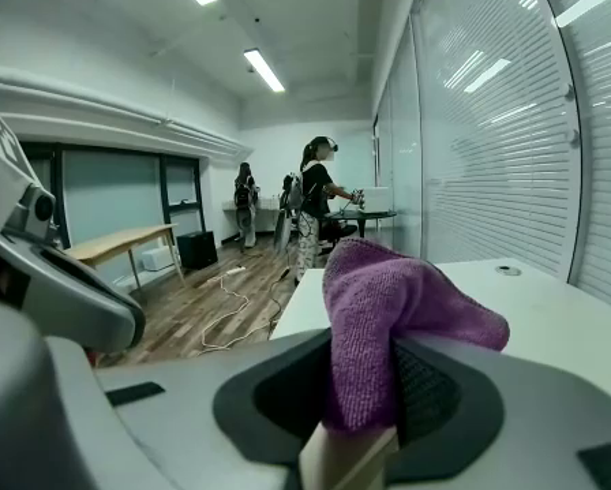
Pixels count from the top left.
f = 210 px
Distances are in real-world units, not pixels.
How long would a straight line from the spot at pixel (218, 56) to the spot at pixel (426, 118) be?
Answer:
About 12.2ft
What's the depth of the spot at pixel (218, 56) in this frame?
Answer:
About 8.8ft
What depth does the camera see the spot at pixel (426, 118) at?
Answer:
About 3.3ft
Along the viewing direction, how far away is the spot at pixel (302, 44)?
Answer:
About 8.5ft
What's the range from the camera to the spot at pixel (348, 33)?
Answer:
About 7.2ft
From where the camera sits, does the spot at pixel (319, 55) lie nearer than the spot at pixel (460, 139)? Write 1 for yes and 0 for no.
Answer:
0
